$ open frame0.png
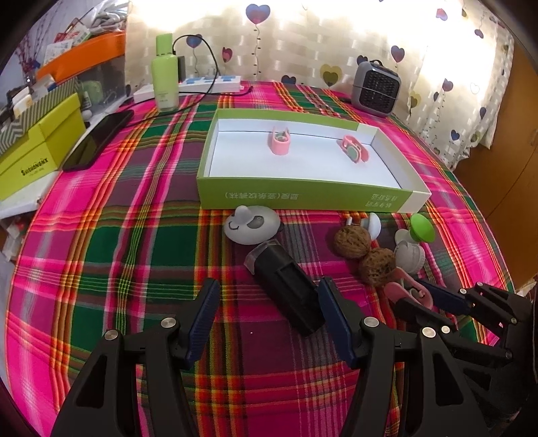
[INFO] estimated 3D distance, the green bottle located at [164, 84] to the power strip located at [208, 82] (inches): 4.8
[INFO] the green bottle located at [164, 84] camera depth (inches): 10.2
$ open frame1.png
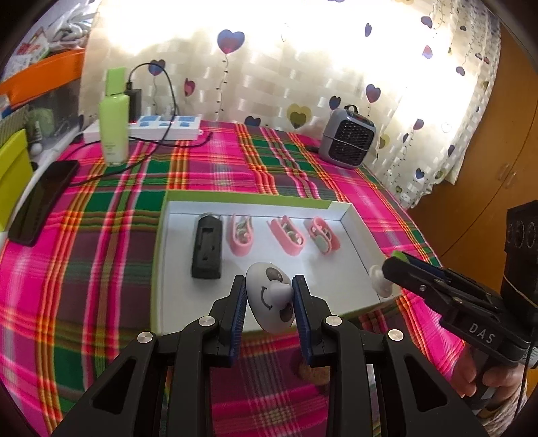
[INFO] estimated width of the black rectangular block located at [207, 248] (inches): 1.0
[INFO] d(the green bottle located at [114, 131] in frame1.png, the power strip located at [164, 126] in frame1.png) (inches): 4.7
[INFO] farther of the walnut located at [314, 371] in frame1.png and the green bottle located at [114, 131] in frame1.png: green bottle
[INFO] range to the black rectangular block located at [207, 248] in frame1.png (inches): 7.1
